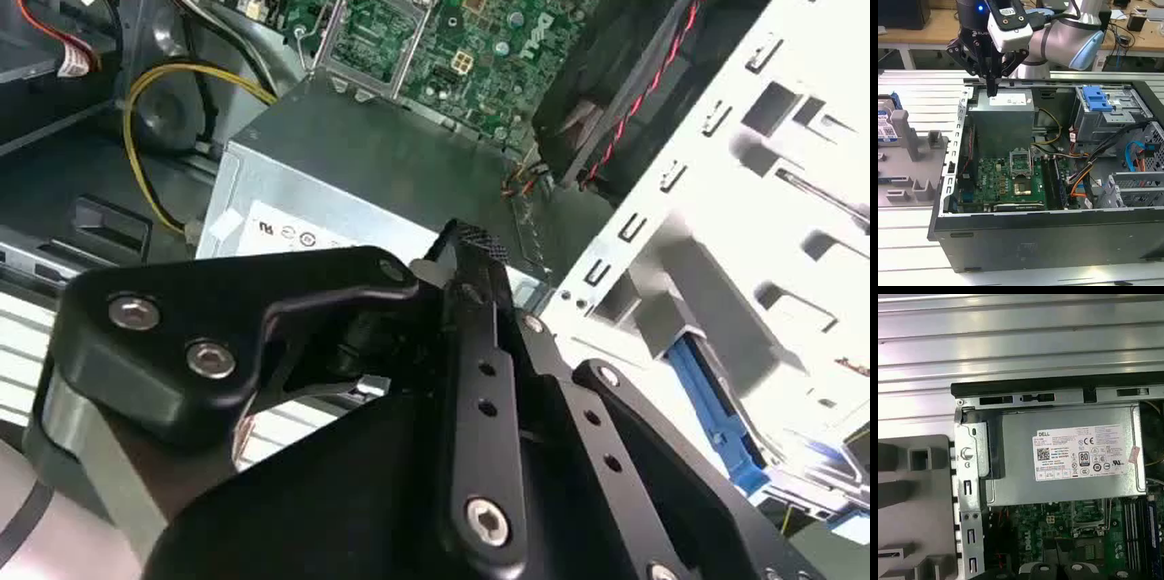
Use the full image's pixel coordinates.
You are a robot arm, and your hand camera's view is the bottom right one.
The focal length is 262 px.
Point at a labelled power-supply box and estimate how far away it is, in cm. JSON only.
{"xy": [1074, 452], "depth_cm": 22.0}
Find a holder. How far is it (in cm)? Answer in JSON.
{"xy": [896, 507], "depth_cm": 36.2}
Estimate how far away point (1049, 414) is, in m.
0.221
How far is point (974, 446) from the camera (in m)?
0.205
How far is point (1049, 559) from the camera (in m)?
0.132
